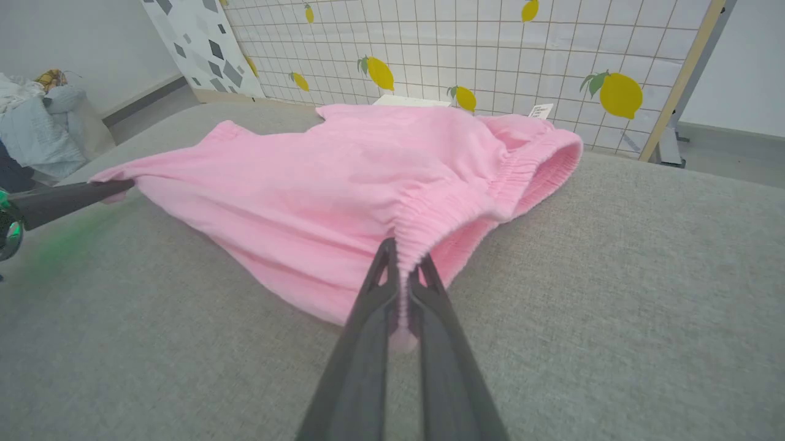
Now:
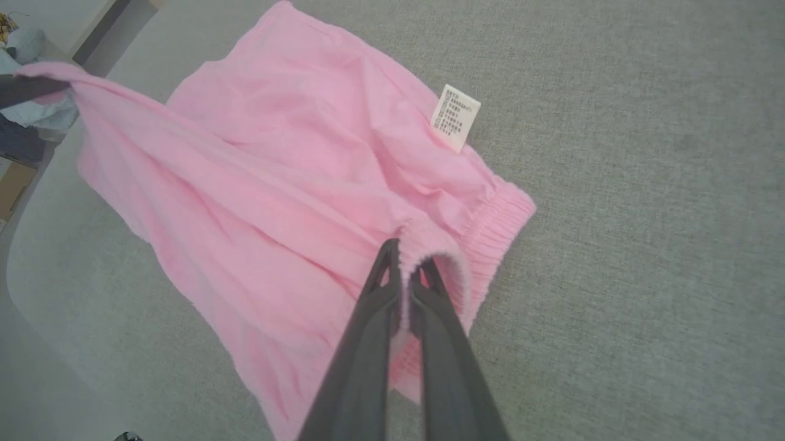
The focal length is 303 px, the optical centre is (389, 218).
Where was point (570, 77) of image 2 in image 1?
[555, 293]
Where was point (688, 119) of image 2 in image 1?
[694, 381]
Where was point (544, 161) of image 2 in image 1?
[520, 402]
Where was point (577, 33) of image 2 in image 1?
[565, 243]
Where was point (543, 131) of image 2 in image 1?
[521, 357]
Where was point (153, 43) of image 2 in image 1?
[158, 139]
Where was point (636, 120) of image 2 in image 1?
[633, 370]
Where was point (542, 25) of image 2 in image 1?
[528, 225]
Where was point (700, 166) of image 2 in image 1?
out of view
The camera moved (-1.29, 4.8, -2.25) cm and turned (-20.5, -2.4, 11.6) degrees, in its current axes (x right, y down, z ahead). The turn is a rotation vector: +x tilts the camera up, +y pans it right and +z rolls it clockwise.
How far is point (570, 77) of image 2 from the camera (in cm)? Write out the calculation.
In image 1: (555, 293)
Lens distortion: small
Without the rotation = (555, 293) rotated by (20.5, 2.4, -11.6) degrees = (572, 147)
Disparity in y = 147 − 77 = 70 px
Pixels from centre = 147 − 218 = -71 px
Depth = (focal length × move down − pixels from centre × move ahead) / disparity = (303 × 4.8 − (-71) × (-2.25)) / 70 = (1454.4 − 159.75) / 70 = 1294.65 / 70 = 18.5 cm
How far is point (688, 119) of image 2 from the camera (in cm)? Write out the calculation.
In image 1: (694, 381)
Lens distortion: too large to triangulate
Estimated depth ≈ 14.9 cm
